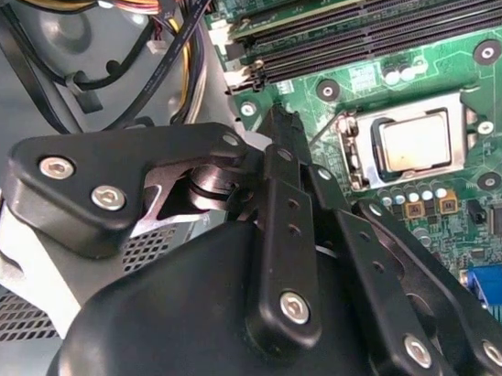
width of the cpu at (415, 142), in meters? 0.033 m
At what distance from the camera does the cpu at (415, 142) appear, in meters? 0.191 m
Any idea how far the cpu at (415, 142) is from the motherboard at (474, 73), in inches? 1.7 in
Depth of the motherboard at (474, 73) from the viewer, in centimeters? 17.6 cm
